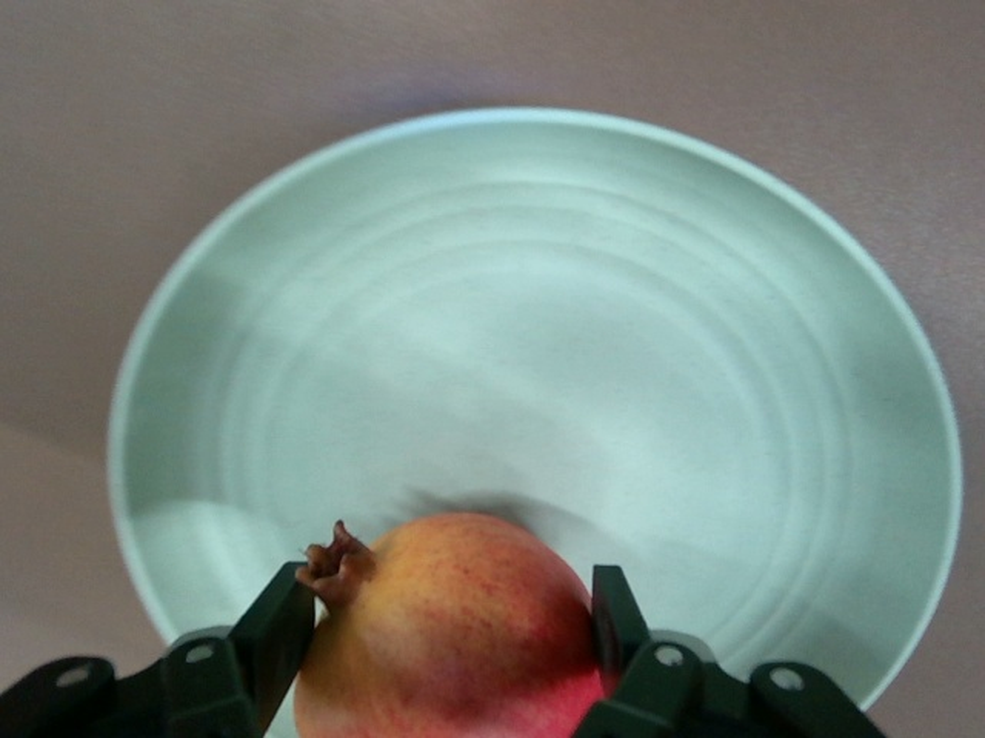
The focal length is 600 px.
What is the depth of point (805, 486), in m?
0.169
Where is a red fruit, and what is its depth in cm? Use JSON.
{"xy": [456, 629], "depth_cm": 12.6}
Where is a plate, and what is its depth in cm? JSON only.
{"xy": [573, 323], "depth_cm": 16.3}
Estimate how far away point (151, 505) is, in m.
0.172
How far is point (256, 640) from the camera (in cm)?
11.8
